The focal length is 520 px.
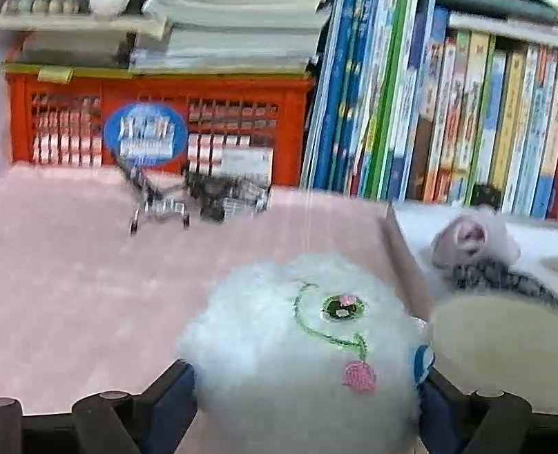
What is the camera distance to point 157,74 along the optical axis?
56.2 centimetres

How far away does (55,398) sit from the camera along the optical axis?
25.1 centimetres

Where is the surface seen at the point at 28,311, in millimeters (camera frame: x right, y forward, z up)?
(-174, 325, -57)

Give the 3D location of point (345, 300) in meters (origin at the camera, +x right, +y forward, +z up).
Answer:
(0.018, 0.138, -0.020)

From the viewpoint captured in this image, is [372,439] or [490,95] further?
[490,95]

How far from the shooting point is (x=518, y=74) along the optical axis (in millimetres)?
600

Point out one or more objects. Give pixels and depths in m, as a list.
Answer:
- fluffy white ball (309, 356): 0.124 m
- pink bench (46, 280): 0.366 m

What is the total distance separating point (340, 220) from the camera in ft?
1.759

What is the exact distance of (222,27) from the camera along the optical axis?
54.0 centimetres

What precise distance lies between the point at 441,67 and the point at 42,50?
0.495 metres

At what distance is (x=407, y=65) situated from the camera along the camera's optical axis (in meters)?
0.592

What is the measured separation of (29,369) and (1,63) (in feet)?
1.483

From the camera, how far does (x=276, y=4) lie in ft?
1.735

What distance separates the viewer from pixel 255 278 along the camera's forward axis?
14.7 cm

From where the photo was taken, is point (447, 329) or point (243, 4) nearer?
point (447, 329)

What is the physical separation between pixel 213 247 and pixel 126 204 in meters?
0.134

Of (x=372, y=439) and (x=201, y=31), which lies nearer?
(x=372, y=439)

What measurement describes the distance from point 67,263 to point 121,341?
0.121 metres
